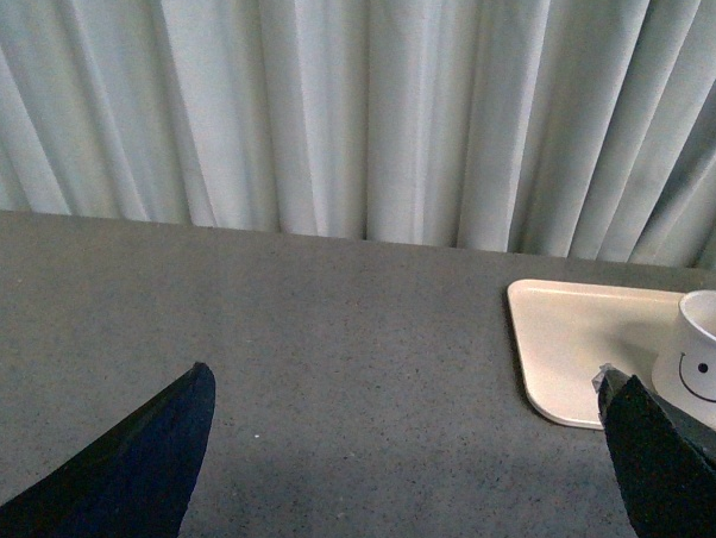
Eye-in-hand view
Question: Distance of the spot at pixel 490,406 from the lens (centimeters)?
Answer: ~41.8 cm.

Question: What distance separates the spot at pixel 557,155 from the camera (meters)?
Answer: ~0.597 m.

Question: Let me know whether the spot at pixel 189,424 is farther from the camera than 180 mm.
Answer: No.

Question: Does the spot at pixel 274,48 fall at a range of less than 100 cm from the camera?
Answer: Yes.

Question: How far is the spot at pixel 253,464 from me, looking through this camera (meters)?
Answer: ~0.360 m.

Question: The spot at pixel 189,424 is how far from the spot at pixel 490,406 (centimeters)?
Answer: ~37.6 cm.

